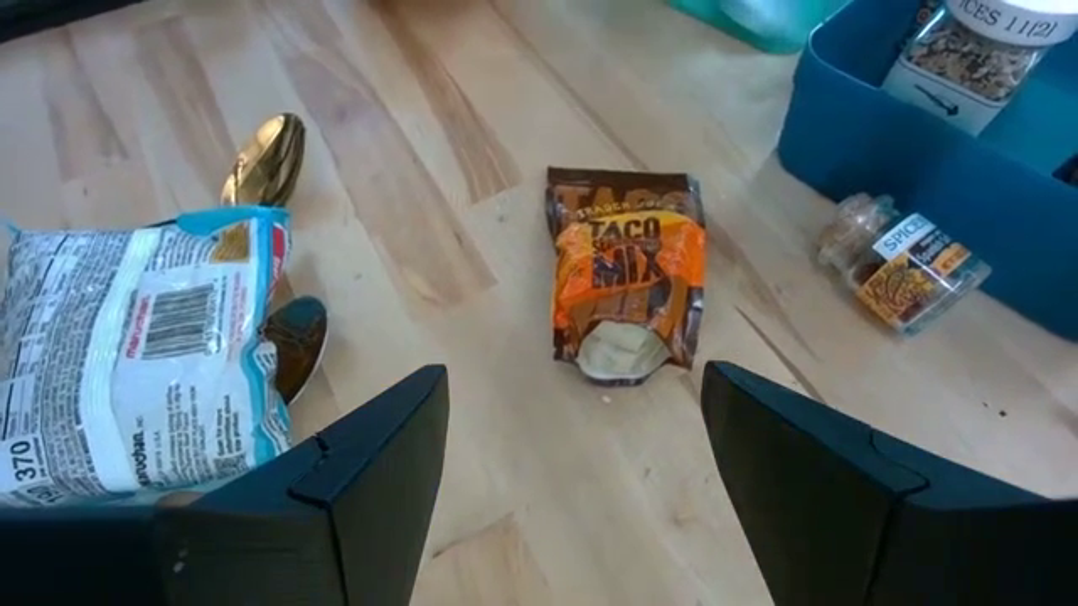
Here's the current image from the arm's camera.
grip width for the packet located at (624, 216)	63 millimeters
the packet located at (624, 216) distance from viewpoint	271 millimeters
